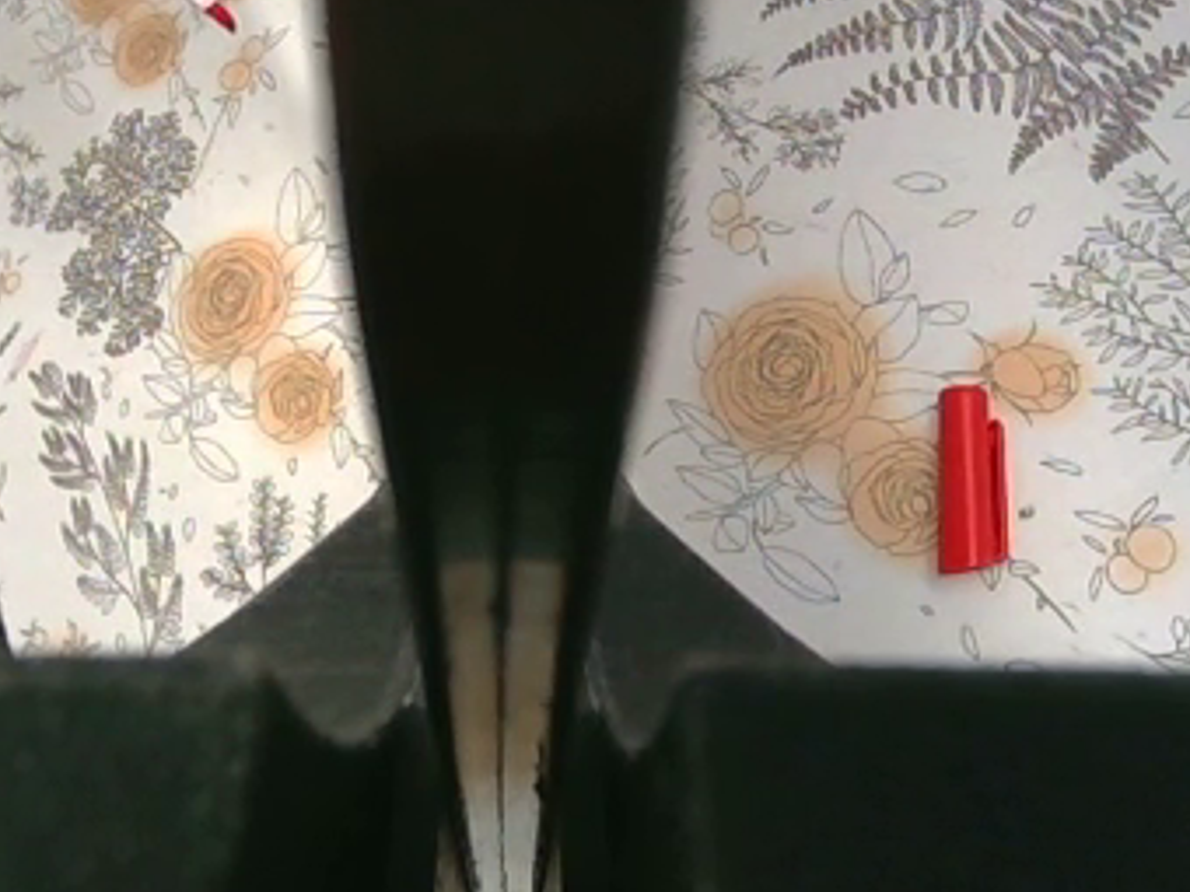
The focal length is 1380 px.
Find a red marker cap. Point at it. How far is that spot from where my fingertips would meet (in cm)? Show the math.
Where the fingertips would meet: at (513, 423), depth: about 14.9 cm
Red marker cap: at (971, 480), depth: about 30.1 cm
Forward = object depth - fingertip depth = 30.1 - 14.9 = 15.2 cm
Right of the fingertips: about 9.9 cm
Down from the fingertips: about 3.2 cm
Straight-line distance = sqrt(forward^2 + right^2 + down^2) = sqrt(15.2^2 + 9.9^2 + 3.2^2) = 18.4 cm
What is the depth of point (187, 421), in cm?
40.4
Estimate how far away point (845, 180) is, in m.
0.348
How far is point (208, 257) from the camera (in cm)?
42.3
